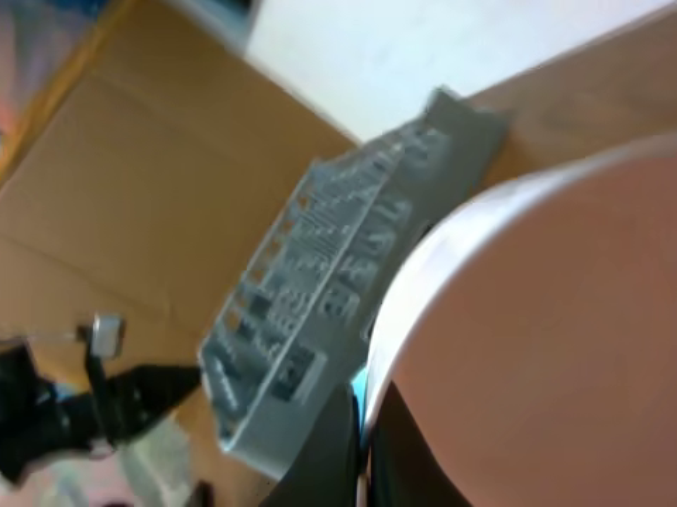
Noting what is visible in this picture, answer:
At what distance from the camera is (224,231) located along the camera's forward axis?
108.1cm

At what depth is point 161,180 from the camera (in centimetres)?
103.2

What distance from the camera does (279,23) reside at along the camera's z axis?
0.845 m

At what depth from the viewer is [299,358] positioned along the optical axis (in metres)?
0.475

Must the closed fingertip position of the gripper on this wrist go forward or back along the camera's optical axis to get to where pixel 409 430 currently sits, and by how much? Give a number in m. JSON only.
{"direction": "back", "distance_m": 0.022}

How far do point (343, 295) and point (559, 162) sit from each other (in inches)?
9.78

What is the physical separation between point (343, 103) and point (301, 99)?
15.7 centimetres

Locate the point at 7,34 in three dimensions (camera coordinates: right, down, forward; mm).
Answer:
(-654, -434, 920)

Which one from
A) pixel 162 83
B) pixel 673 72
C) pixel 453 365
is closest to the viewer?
pixel 453 365

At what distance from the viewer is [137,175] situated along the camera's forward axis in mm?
1016

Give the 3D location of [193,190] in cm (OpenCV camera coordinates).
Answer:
(-32.8, -14.3, 105.4)

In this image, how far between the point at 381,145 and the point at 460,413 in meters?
0.557

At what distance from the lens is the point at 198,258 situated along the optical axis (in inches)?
41.97

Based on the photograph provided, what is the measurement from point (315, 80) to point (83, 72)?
0.485 m

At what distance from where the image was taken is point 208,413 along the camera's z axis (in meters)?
1.014

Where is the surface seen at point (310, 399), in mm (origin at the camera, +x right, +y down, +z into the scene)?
(-28, 151, 475)

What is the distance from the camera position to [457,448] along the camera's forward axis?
0.125 meters

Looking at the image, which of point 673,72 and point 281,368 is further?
point 281,368

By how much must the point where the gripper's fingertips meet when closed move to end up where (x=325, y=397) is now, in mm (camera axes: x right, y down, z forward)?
(-17, 116, 383)

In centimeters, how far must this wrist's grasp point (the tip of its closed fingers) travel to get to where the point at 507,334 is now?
5.5

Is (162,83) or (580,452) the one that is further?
(162,83)

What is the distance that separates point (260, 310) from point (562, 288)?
32.48 inches

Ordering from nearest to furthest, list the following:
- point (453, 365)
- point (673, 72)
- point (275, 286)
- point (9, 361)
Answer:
point (453, 365), point (673, 72), point (9, 361), point (275, 286)

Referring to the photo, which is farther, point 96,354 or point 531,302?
point 96,354

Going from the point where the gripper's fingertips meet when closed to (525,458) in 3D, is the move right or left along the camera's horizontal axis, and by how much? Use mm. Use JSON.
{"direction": "right", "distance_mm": 51}

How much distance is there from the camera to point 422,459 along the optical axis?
65mm

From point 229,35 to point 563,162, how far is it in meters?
0.873
